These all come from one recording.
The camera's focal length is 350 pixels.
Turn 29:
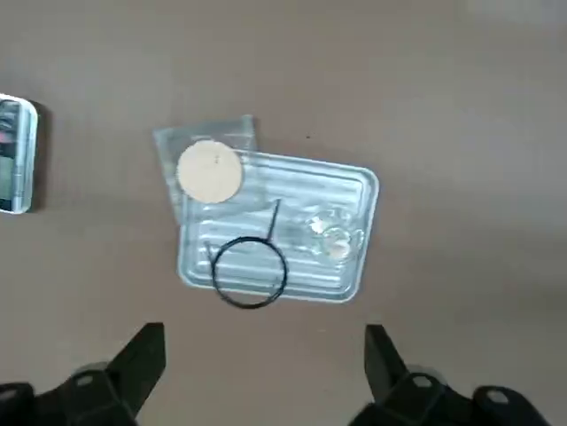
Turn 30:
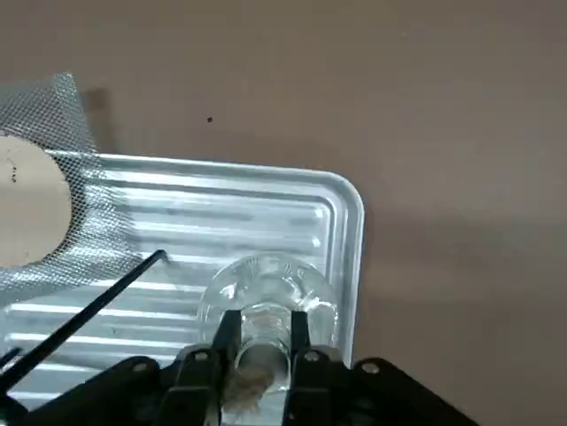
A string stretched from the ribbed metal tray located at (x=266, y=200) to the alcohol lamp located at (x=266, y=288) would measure 60 mm.
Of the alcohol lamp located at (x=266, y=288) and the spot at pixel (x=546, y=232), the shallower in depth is the alcohol lamp located at (x=266, y=288).
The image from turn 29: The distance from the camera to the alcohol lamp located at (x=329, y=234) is 490 mm.
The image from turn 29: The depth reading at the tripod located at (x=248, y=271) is 496 mm.
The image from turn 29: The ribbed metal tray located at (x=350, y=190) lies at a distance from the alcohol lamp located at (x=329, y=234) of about 66 mm.
